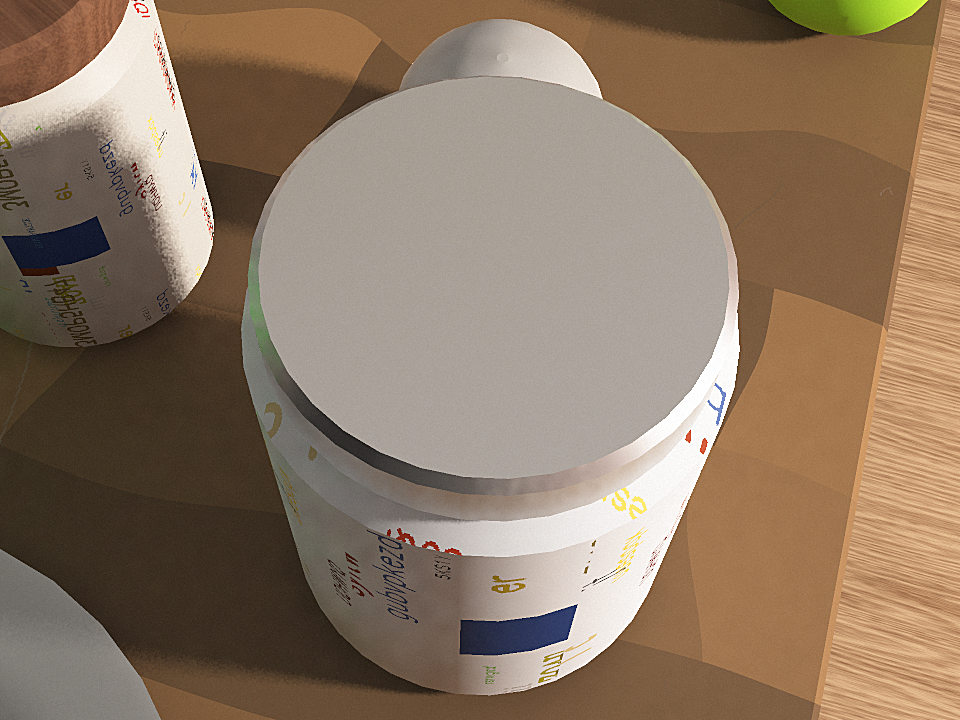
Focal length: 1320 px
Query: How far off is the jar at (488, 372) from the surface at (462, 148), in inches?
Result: 1.7 in
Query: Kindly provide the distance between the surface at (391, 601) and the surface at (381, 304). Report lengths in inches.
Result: 2.6 in
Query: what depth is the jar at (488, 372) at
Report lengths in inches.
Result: 8.3 in
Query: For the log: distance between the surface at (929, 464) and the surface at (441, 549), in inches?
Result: 35.2 in
